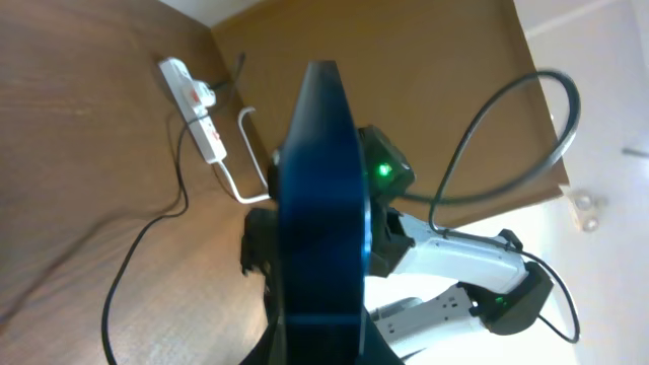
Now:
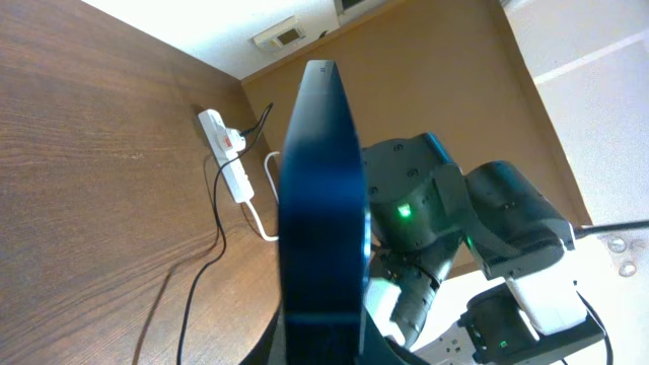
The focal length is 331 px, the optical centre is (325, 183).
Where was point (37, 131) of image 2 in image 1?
out of view
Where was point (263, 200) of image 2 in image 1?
[237, 160]
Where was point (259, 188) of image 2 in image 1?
[232, 148]
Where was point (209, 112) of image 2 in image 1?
[172, 61]
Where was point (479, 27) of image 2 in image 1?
out of view
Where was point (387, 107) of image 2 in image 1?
[370, 61]
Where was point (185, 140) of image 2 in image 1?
[143, 94]
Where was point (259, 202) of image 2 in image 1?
[232, 163]
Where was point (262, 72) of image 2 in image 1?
[233, 18]
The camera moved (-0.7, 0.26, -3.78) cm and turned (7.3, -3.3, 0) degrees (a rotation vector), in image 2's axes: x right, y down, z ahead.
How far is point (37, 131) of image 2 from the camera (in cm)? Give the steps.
Same point in image 1: out of view, so can't triangulate
Estimated depth ≈ 32.9 cm
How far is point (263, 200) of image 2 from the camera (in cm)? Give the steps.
Same point in image 1: (237, 160)
Lens distortion: small
Corrected for the turn = (237, 160) rotated by (-7.3, 3.3, 0) degrees = (257, 202)
Disparity in x = 257 − 263 = -6 px, too small to triangulate
Estimated depth ≈ 83.1 cm
